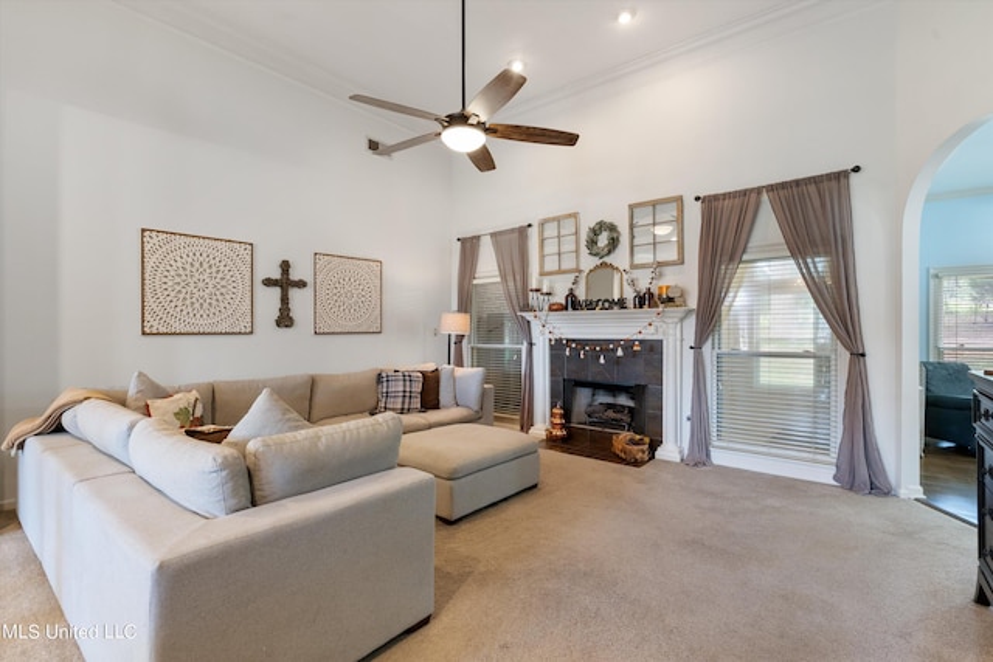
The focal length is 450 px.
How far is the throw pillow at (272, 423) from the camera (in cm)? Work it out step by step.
Endpoints: (273, 390), (225, 445)
Real size ≈ 30.3 cm
Size in pixels = sqrt((273 - 225)^2 + (445 - 390)^2) = 73 px
Distance from the camera = focal length * real size / size in pixels = 450 * 30.3 / 73 = 186.8 cm
